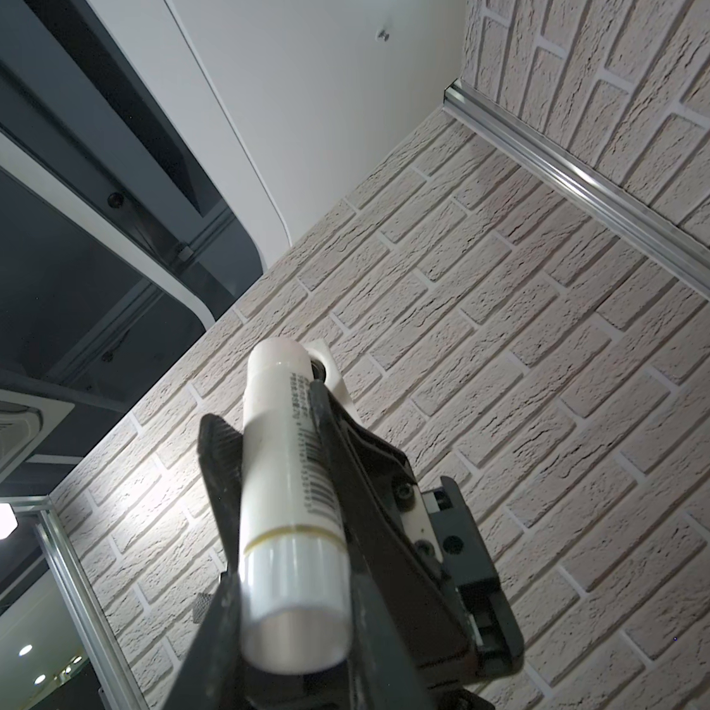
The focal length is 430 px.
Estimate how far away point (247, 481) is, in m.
0.105
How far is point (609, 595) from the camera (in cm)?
54.7
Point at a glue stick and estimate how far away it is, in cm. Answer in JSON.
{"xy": [291, 527], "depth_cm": 8.7}
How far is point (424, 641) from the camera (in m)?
0.123
